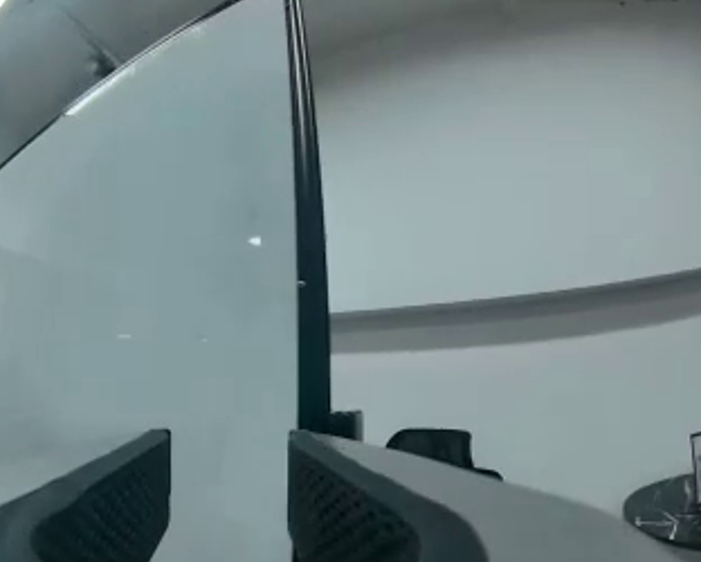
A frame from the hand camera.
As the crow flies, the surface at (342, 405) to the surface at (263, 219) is 1.4m.
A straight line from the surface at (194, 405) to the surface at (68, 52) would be 2.9m long.
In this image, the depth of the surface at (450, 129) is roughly 1.7m.
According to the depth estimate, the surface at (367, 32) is 2.0m from the camera.
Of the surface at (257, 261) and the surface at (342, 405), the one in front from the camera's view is the surface at (257, 261).
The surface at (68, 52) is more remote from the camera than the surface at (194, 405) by 1.4m.
